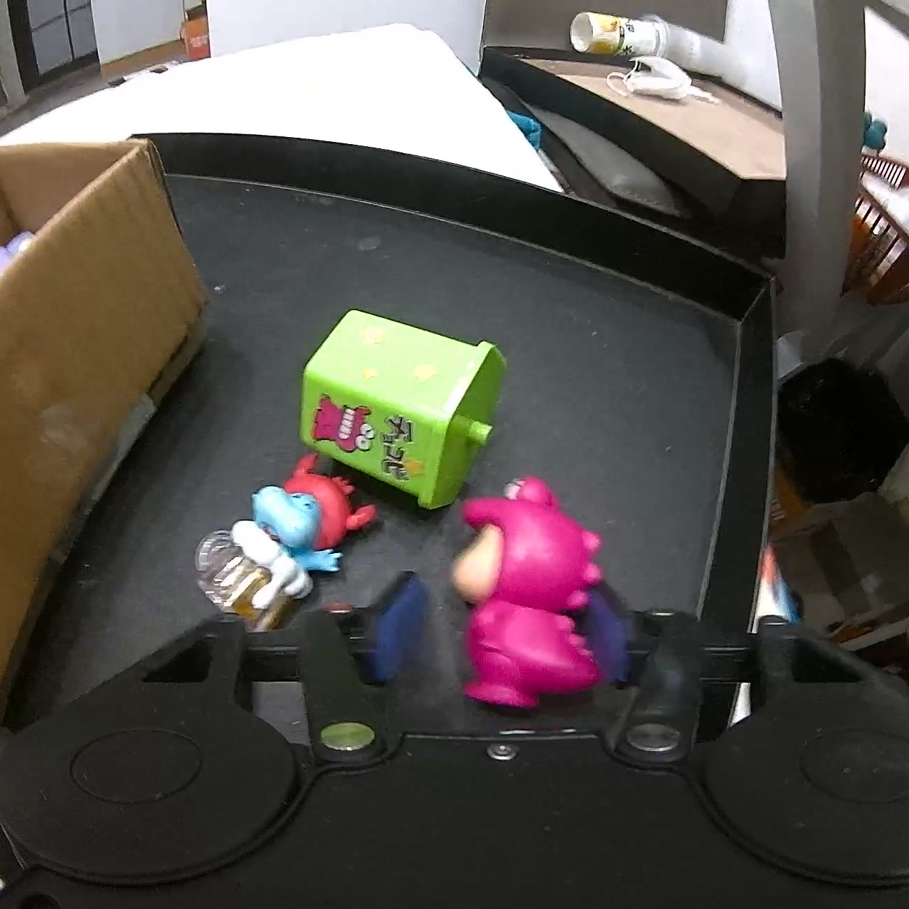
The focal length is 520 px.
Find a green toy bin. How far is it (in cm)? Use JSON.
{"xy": [403, 413], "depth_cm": 14.2}
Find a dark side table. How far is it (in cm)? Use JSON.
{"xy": [662, 133], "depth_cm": 33.0}
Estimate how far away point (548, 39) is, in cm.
55.0
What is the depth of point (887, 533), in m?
0.605
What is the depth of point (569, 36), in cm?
55.2
